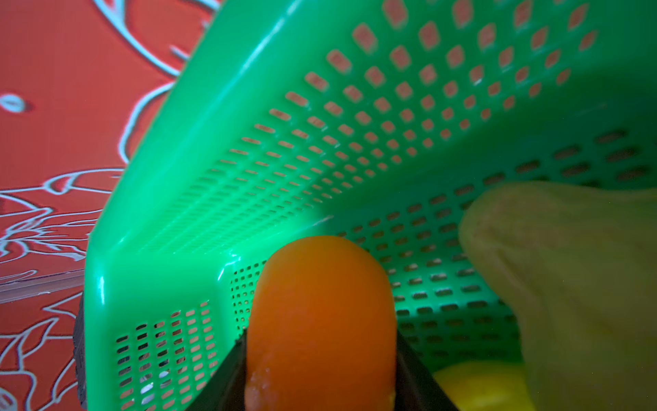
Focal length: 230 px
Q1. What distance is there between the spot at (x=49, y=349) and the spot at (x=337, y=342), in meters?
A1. 0.844

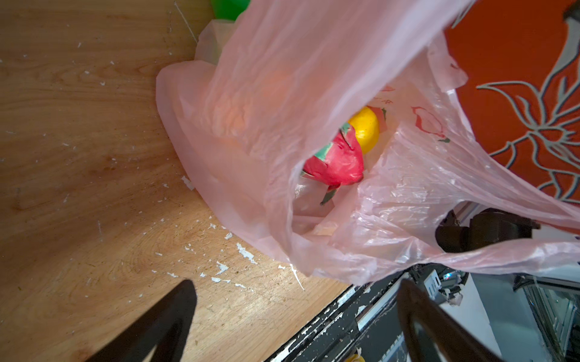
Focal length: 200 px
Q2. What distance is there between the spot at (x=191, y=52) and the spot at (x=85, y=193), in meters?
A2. 0.211

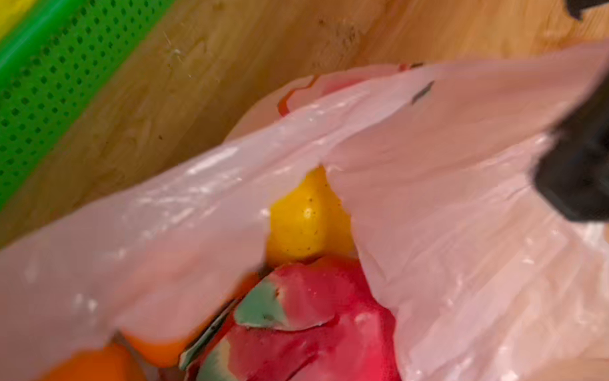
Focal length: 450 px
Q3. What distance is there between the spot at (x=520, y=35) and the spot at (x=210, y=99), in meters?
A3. 0.255

